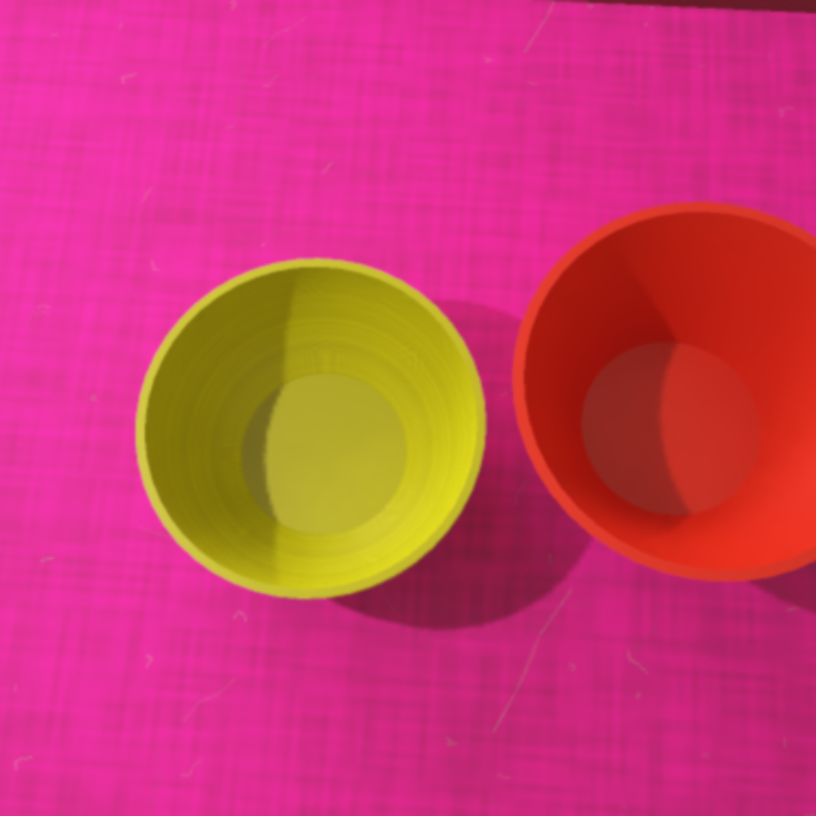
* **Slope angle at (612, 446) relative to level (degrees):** 0 degrees
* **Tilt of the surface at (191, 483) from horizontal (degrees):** 59 degrees
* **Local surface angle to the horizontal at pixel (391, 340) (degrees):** 56 degrees
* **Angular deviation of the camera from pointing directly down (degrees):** 15 degrees
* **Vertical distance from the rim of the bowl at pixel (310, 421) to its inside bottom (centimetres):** 5.2 centimetres
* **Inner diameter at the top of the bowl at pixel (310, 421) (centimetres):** 12.1 centimetres
